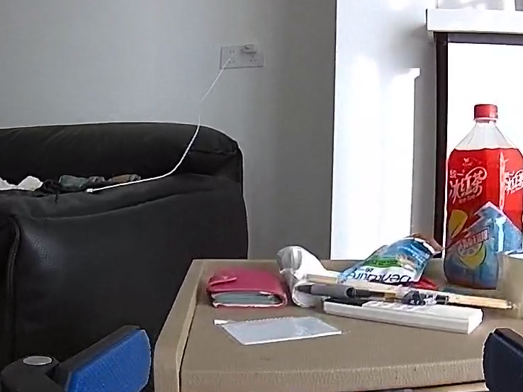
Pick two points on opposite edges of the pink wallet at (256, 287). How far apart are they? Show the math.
True size: about 7.5 cm
Opposite edges: (207, 287), (284, 287)
Apparent size = 284 - 207 = 77 px
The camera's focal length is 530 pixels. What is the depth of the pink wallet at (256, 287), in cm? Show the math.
Distance from the camera = focal length * true size / apparent size = 530 * 7.5 / 77 = 51.6 cm
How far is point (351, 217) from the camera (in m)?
1.331
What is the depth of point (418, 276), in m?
0.607
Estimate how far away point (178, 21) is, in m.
1.936
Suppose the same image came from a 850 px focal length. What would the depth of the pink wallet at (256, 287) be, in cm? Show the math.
Distance from the camera = focal length * true size / apparent size = 850 * 7.5 / 77 = 82.8 cm
